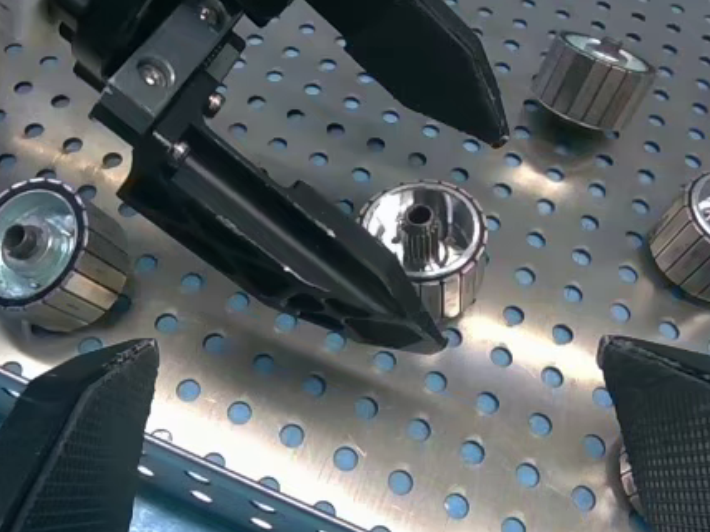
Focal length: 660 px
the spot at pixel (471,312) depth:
210mm
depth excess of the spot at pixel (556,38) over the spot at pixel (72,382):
171mm
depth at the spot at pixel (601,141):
264mm
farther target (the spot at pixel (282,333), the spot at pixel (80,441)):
the spot at pixel (282,333)
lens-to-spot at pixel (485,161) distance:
247mm
